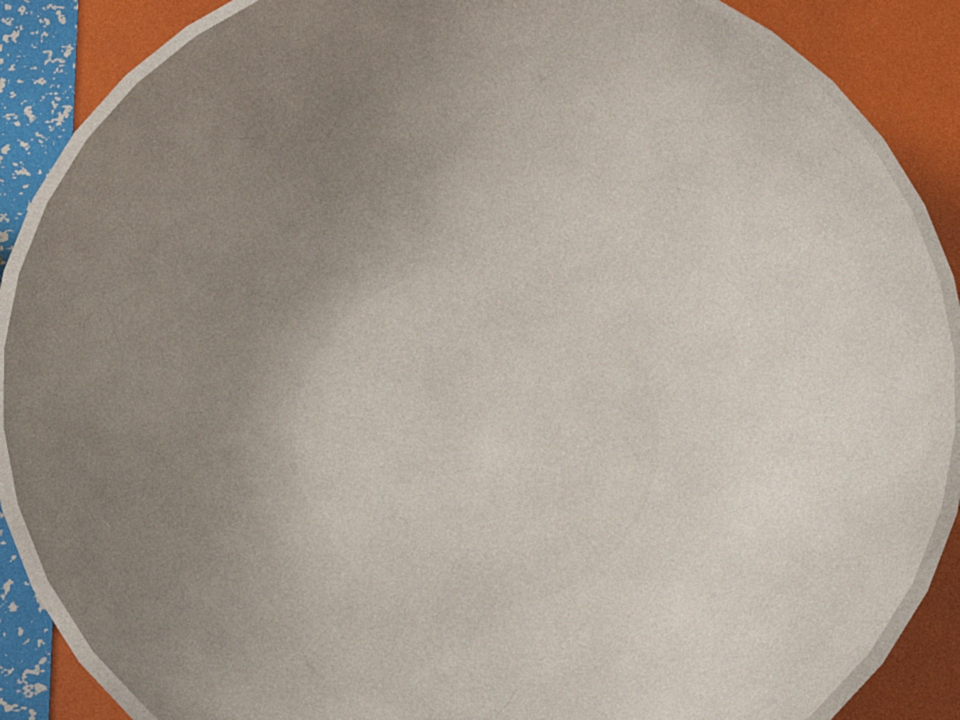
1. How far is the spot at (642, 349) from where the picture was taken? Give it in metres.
0.410
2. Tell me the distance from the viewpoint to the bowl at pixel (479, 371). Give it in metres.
0.407
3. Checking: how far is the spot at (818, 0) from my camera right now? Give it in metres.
0.450
